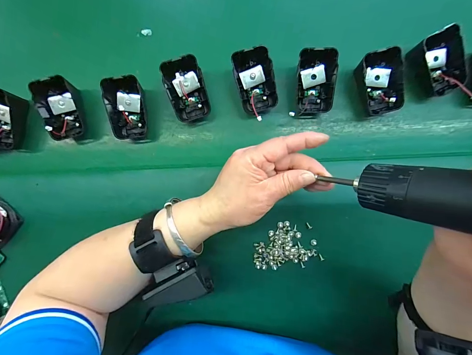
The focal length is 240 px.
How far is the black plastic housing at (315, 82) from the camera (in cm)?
29.1
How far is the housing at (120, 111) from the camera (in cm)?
29.8
